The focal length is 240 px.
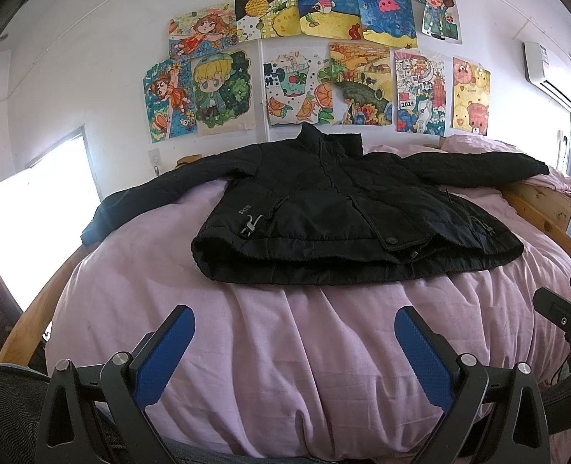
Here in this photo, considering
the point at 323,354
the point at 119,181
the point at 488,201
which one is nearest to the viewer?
the point at 323,354

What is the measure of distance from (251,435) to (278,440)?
0.076ft

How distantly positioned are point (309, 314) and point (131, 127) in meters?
1.13

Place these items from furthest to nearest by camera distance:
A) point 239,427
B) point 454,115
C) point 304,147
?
1. point 454,115
2. point 304,147
3. point 239,427

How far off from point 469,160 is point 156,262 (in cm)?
81.8

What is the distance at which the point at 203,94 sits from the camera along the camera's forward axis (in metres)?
0.81

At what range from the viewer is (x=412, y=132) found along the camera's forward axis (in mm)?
872

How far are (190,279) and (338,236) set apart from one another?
18.6 cm

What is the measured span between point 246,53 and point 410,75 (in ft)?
2.23

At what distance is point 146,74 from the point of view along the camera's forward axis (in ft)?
2.42

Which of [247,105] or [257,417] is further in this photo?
[247,105]

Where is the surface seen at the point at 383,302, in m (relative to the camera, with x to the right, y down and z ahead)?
(0.107, 0.077, 0.237)

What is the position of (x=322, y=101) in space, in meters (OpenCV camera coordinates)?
(0.141, -0.514, 0.831)

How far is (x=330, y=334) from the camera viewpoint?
21.6 centimetres

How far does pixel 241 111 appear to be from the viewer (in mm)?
851

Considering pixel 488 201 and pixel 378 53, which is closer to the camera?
pixel 488 201

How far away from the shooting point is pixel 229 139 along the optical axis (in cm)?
91.1

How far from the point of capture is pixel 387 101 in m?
0.81

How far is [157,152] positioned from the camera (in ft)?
3.05

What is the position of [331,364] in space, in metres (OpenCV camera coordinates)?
(0.041, 0.119, 0.187)

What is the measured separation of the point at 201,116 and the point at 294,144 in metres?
0.45

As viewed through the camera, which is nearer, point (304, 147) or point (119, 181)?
point (304, 147)

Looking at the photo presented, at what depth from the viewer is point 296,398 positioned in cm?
16.2
